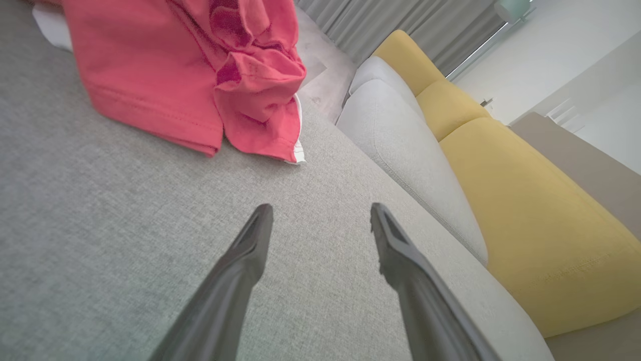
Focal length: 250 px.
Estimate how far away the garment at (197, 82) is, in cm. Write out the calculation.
Real span ≈ 13.8 cm
Edges: (82, 82), (302, 82)
Span in the image = 302 - 82 = 220 px
Depth = focal length * real span / span in the image = 250 * 13.8 / 220 = 15.7 cm
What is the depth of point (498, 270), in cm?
75.9
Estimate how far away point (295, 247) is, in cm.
18.4
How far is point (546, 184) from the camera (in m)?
0.836
